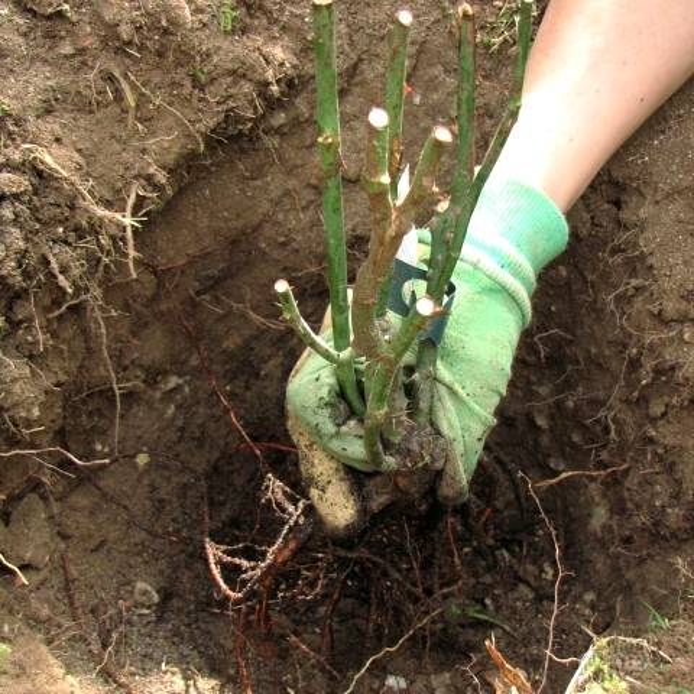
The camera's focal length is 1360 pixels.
Exceeds 15 centimetres in width: the dirt-stained glove at 460,363? Answer yes or no. no
Give me the range from the camera to the dirt-stained glove at 460,363. Answer in centimetres. No need to be exact. ~73 centimetres
From the image, estimate how long the thick stem at 454,208 really is. Answer in centimetres. No need to be exact. ~19 centimetres
From end to end, how long is the exposed root at 110,375 in centimetres? No need to be exact. ~9 centimetres
In three-dimensional space, how far apart are the dirt-stained glove at 460,363 and the thick stem at 454,208 in centimetres? No need to be exact. ~13 centimetres
Depth reading at the exposed root at 110,375 in centimetres? No need to be exact. ~79 centimetres
